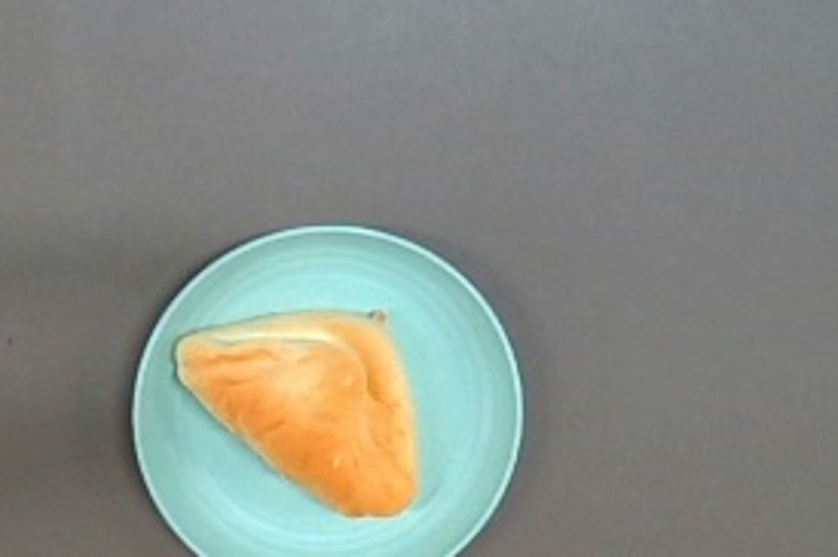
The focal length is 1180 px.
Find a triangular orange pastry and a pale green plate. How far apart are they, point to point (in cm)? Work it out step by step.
Triangular orange pastry: pixel (313, 387), depth ≈ 58.4 cm
Pale green plate: pixel (224, 500), depth ≈ 62.2 cm
Offset across the image ≈ 7.8 cm
Depth offset = 62.2 - 58.4 = 3.8 cm
Straight-line distance = √(offset across the image² + depth offset²) = √(7.8² + 3.8²) = 8.7 cm
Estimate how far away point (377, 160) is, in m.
0.606
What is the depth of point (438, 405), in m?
0.618
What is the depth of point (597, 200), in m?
0.611
